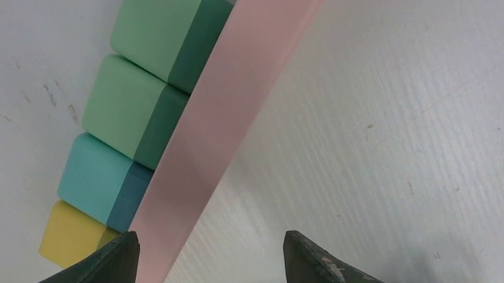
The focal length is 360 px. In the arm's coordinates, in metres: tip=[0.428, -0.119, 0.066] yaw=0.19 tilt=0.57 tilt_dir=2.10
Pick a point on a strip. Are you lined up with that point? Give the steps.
Strip: pixel (271, 18)
Spot straight below the gripper: (230, 193)
Offset right in the picture ~ 0.021 m
Offset up in the picture ~ 0.084 m
Picture right, in the arm's axes = (cos(yaw), sin(yaw)) = (cos(0.19), sin(0.19)) = (0.982, 0.189)
Picture up, in the arm's axes = (-sin(yaw), cos(yaw)) = (-0.189, 0.982)
Move = offset right * picture right + offset up * picture up = 0.021 * (0.982, 0.189) + 0.084 * (-0.189, 0.982) = (0.005, 0.086) m
Target = tip + move = (0.428, -0.119) + (0.005, 0.086) = (0.433, -0.033) m
Length of the move = sqrt(0.005**2 + 0.086**2) = 0.086 m
Lined up (within 0.02 m)? 0.086 >= 0.02, so no
